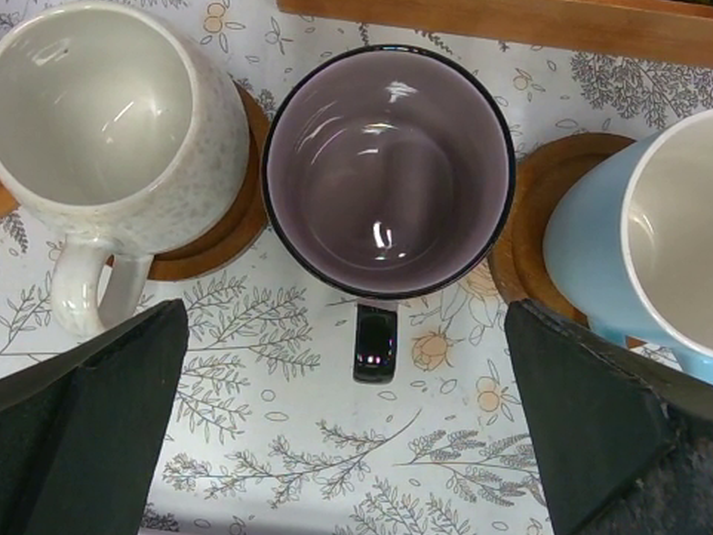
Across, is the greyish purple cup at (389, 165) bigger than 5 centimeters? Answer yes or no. Yes.
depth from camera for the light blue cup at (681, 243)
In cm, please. 26.3 centimeters.
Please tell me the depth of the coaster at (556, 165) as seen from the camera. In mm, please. 288 millimeters.
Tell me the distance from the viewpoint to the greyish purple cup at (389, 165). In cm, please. 28.3 centimeters.
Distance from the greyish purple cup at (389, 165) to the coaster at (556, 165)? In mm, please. 84 millimeters.
